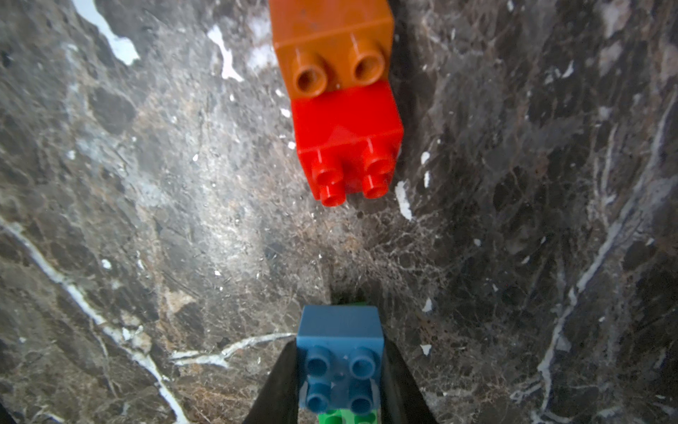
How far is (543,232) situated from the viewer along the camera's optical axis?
12.0 cm

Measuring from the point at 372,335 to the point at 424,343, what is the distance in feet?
0.230

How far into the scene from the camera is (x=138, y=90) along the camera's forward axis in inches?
3.71

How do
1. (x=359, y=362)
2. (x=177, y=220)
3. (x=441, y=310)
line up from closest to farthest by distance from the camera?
(x=359, y=362) < (x=177, y=220) < (x=441, y=310)

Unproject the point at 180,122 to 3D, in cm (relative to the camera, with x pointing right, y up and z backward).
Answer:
(-6.4, 3.7, -9.8)

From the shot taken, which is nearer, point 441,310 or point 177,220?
point 177,220

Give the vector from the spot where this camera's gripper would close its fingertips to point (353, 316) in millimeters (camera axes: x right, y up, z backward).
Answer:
(7, 13, -2)

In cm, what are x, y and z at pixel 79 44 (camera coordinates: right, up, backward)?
(-9.6, 6.1, -8.9)

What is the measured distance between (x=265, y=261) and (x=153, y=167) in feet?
0.205

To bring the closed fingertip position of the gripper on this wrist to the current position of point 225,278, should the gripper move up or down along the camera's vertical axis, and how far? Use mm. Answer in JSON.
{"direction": "up", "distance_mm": 22}

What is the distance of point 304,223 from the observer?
0.373 ft

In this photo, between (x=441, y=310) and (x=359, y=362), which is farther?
(x=441, y=310)

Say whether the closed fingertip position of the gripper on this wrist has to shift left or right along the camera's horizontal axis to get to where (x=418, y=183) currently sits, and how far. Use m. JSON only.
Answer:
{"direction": "right", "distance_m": 0.038}

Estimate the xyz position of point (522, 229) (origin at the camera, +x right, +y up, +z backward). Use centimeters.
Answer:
(9.4, -0.5, -11.9)

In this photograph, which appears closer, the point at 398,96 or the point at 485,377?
the point at 398,96

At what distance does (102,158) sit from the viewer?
101 mm

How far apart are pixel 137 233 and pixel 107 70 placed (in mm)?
64

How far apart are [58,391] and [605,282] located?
0.320 m

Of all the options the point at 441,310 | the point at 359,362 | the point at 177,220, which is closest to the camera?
the point at 359,362

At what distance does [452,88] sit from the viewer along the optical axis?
0.098 meters

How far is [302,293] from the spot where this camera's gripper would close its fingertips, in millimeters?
38

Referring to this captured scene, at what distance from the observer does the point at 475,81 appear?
0.097 metres

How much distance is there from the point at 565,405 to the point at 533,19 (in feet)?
0.709

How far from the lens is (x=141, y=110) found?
9.7cm

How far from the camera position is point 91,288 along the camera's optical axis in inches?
4.74

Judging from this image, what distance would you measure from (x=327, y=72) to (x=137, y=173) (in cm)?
9.4

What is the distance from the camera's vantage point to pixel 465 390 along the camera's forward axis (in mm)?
152
